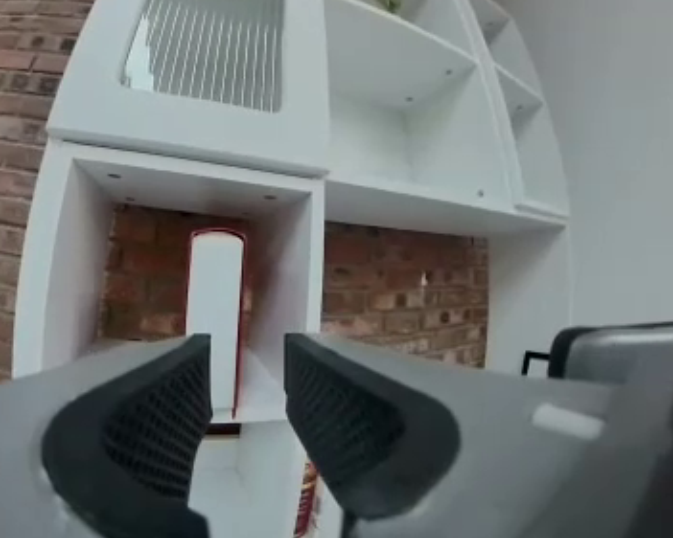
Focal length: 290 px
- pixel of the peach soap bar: Peach soap bar not found
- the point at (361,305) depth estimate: 71 cm
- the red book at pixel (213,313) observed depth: 24 cm
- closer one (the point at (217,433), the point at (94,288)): The point at (94,288)
